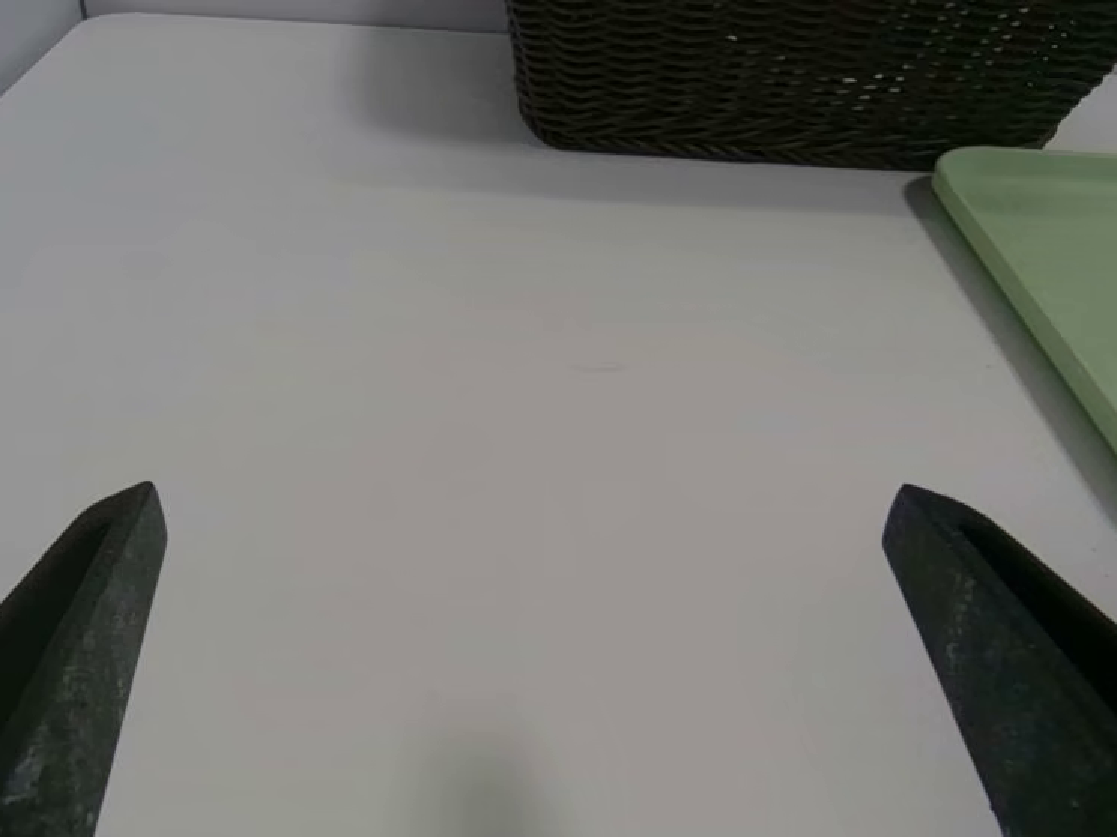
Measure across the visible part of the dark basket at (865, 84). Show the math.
Actual span ~ 24.4 cm
Edges: (516, 84), (1096, 84)
Span in pixels = 1096 - 516 = 580 px
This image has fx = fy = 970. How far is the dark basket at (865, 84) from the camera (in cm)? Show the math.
Distance from the camera = focal length * actual span / span in pixels = 970 * 24.4 / 580 = 40.8 cm
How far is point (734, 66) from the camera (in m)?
0.40
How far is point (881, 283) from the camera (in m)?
0.35
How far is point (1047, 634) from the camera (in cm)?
9.2
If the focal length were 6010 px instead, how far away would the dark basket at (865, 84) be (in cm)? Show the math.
Distance from the camera = focal length * actual span / span in pixels = 6010 * 24.4 / 580 = 252.8 cm
